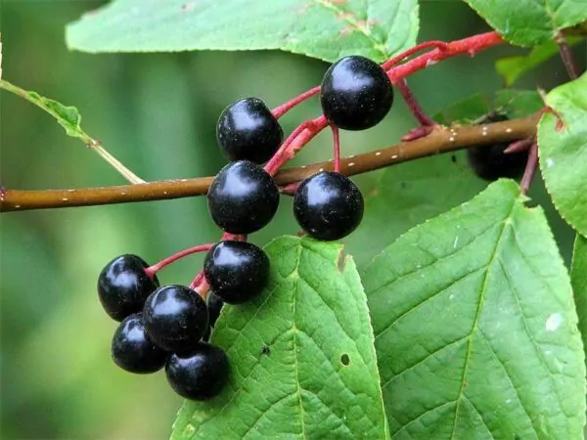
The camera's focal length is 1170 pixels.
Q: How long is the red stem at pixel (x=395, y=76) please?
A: 4.6 cm
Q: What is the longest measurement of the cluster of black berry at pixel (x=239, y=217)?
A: 4.1 cm
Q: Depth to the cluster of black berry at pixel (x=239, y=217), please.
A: 12.1 cm
